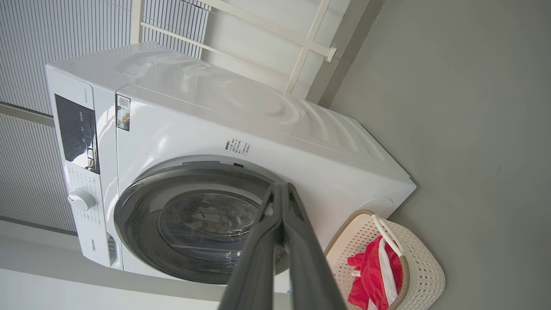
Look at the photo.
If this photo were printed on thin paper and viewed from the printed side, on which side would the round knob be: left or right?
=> left
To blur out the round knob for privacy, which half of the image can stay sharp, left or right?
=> right
